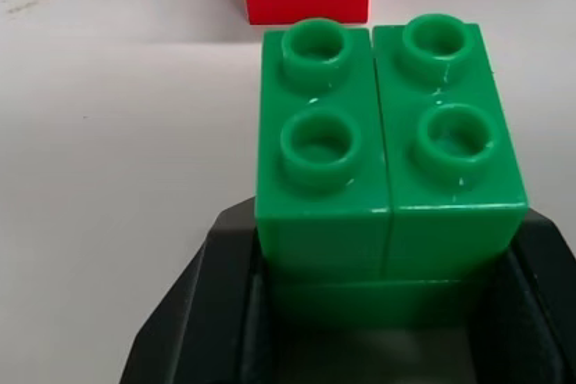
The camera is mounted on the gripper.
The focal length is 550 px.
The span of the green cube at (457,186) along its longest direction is 4 cm.
